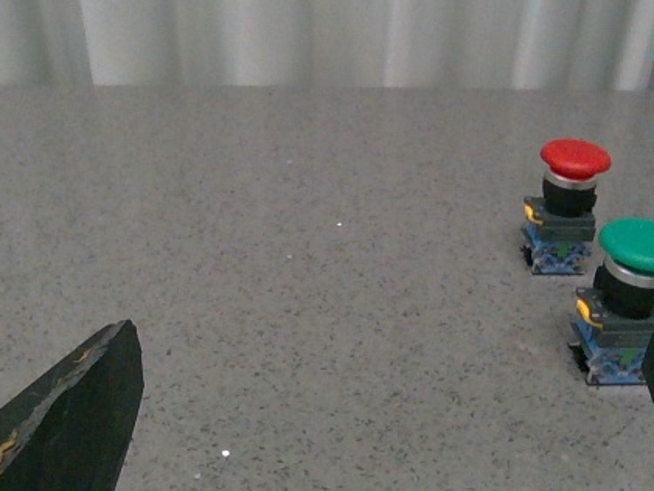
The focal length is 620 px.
- Which vertical direction in the image is the red-capped button at (570, 157) from the green button at (647, 246)? Answer up or down.
- up
- Is the measured width of the red-capped button at (570, 157) below 2 cm?
- no
- Holding the camera still, in which sideways direction must the green button at (647, 246) be moved to be centred in the image?
- left
